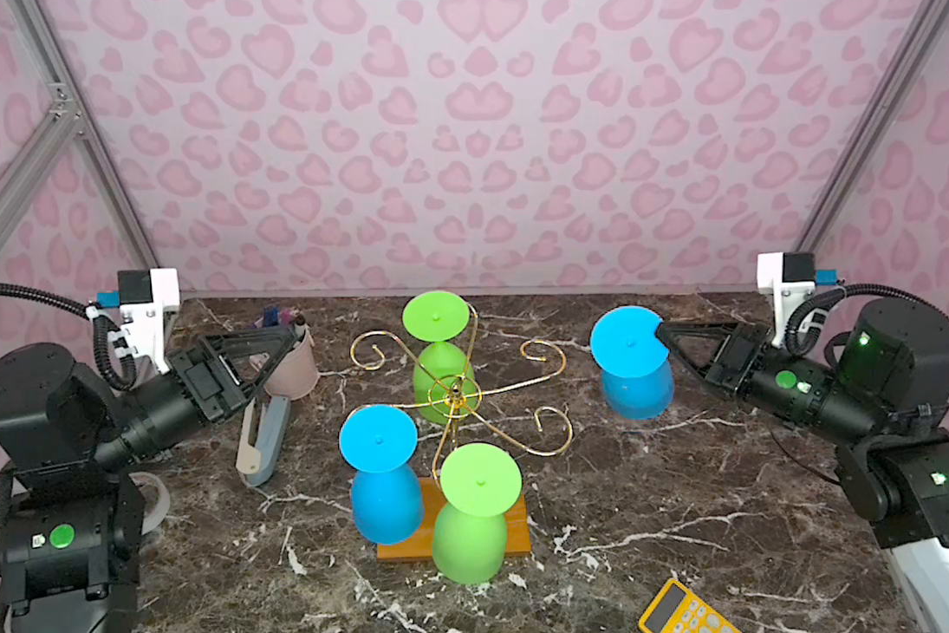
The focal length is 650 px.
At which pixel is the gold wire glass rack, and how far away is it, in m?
(460, 394), 0.687 m
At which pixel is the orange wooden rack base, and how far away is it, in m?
(517, 526), 0.918 m
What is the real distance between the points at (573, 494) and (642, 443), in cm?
14.9
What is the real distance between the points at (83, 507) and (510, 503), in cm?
34.2
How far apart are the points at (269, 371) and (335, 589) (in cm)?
46.5
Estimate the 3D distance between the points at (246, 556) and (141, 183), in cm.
62.6
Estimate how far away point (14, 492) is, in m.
0.45
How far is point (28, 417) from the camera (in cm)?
40.7
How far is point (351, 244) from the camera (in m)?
1.17
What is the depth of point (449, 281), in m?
1.25
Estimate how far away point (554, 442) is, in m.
1.02
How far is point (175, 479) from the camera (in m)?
0.99
